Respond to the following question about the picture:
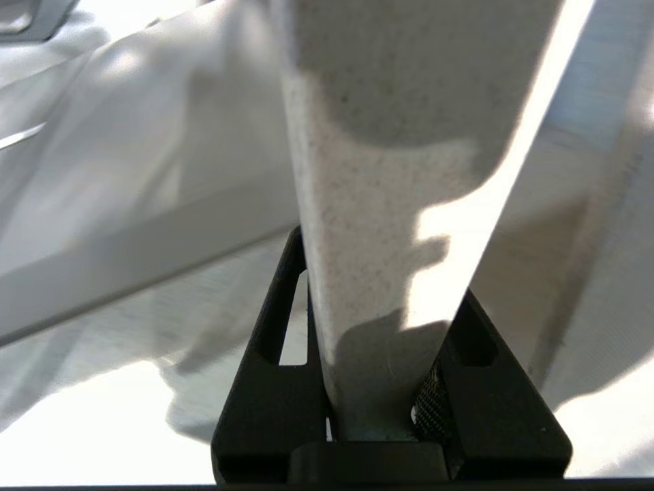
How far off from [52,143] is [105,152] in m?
0.10

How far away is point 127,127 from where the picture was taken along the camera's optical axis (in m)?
0.39

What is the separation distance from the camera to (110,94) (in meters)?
0.48

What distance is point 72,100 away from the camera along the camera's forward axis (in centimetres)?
50.4

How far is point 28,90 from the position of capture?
626 mm

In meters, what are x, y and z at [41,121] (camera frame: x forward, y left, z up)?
(0.482, 0.319, 0.138)

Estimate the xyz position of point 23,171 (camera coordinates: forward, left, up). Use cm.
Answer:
(38.3, 27.0, 6.6)

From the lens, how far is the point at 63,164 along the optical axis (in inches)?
14.52

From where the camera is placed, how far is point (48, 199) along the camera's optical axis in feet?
1.07

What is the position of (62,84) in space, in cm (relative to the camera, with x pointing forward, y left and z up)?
(58.0, 35.5, 21.5)

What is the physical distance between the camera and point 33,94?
591 millimetres

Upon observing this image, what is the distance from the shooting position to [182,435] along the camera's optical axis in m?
0.18

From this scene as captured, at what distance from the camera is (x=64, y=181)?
34.1 cm
